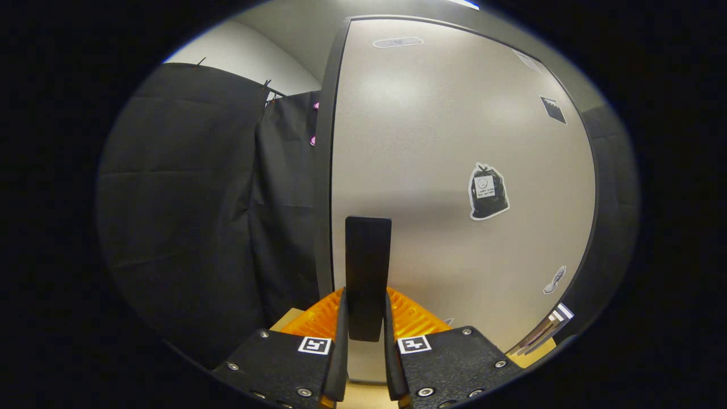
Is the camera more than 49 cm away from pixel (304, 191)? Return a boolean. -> True
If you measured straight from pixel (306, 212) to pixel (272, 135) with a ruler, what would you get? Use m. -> 0.559 m.
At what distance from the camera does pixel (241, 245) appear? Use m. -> 0.756 m.
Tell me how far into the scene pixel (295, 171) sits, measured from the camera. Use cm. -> 87.5 cm.
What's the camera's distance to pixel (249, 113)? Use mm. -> 742 mm.
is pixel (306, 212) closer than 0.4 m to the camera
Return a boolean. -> False
